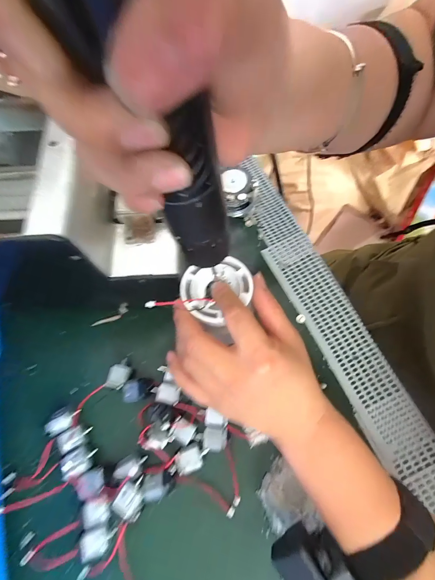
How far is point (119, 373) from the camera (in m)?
0.256
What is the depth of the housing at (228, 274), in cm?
21.3
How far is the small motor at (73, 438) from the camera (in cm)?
24.2
